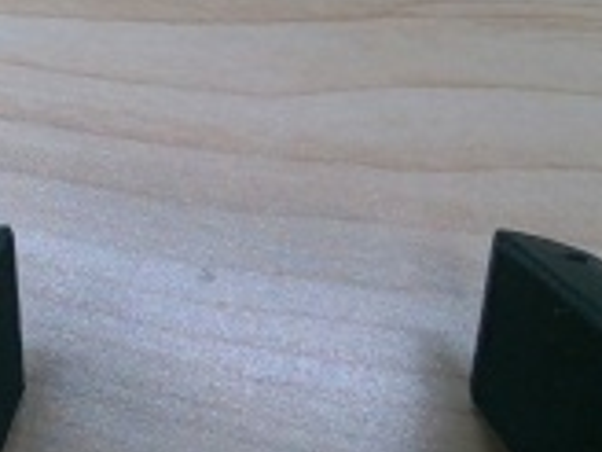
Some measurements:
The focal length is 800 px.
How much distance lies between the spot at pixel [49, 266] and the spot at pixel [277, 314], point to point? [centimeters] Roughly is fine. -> Roughly 3 cm.
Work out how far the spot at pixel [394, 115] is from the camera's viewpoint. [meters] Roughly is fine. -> Roughly 0.13 m.
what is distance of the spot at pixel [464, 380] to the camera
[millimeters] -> Roughly 111 mm.
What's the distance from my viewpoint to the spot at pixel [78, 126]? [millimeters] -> Roughly 123 mm.
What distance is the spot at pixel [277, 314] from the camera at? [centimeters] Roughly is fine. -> Roughly 11 cm.
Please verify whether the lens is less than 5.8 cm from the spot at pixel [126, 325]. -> No.
